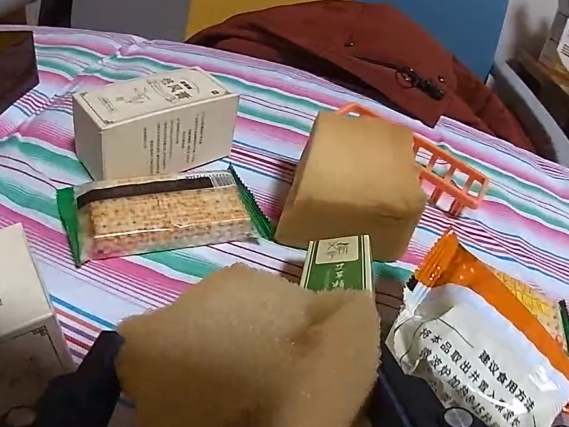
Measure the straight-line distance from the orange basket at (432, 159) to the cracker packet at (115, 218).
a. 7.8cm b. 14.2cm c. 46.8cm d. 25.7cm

d

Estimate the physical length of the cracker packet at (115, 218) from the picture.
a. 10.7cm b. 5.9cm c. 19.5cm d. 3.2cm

a

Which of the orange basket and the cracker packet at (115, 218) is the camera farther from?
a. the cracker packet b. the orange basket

b

